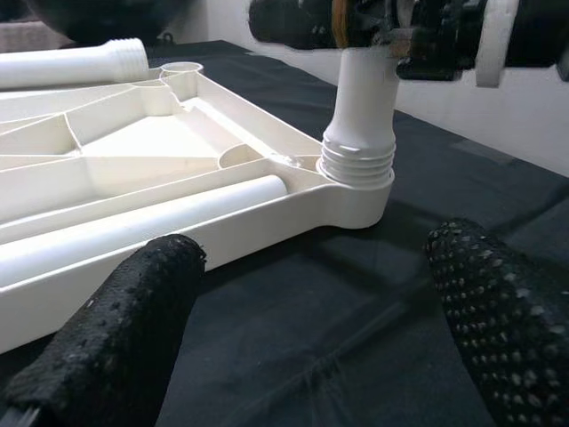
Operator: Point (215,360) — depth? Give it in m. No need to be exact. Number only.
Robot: 0.18
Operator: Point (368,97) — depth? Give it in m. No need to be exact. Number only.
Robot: 0.23
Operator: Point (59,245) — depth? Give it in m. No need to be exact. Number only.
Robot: 0.19
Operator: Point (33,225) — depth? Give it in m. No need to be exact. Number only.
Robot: 0.21
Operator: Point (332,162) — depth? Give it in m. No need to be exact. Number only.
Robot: 0.24
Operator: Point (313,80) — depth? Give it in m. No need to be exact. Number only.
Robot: 0.62
